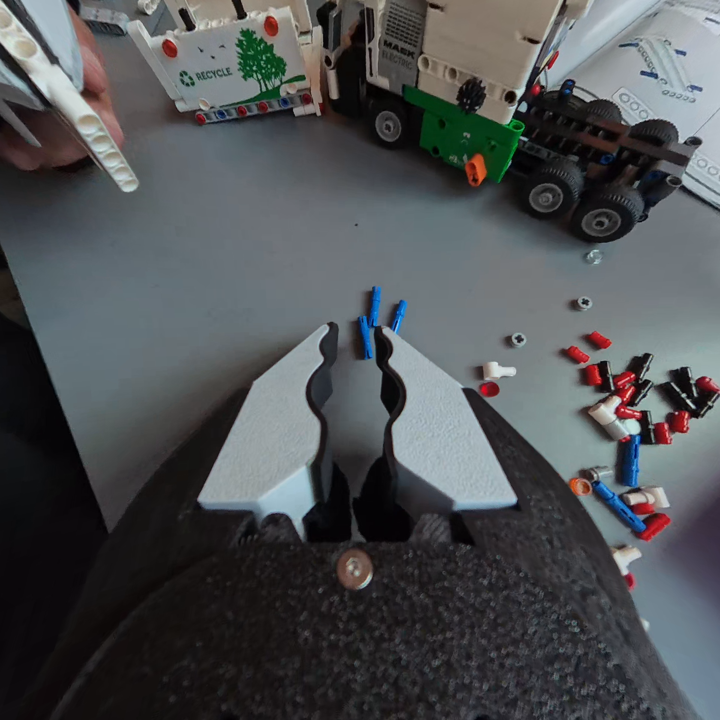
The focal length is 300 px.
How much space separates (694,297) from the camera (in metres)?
0.169

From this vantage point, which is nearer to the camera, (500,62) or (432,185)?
(500,62)

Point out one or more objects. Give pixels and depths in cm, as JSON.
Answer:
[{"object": "white recycle panel", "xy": [233, 66], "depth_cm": 19.3}, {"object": "instruction booklet", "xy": [670, 58], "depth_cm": 20.5}]

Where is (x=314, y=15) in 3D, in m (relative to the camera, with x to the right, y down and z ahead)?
(-0.040, -0.299, 0.262)

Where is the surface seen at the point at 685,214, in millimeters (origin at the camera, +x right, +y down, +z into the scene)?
(201, -90, 187)

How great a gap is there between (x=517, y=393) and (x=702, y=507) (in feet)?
0.299

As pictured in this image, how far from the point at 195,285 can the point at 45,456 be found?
4.85 inches

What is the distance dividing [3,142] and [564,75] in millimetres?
348

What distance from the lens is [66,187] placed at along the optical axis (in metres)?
0.210

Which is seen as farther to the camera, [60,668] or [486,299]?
[486,299]

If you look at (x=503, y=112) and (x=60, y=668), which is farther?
(x=503, y=112)

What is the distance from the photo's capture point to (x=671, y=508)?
5.43 inches

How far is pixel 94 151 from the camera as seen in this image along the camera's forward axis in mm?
100

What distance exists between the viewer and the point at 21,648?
0.143 meters

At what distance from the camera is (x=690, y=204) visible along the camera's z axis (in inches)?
7.42

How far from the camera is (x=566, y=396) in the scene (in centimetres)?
15.5

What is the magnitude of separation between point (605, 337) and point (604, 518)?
0.091 m

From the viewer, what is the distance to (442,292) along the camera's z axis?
176 millimetres
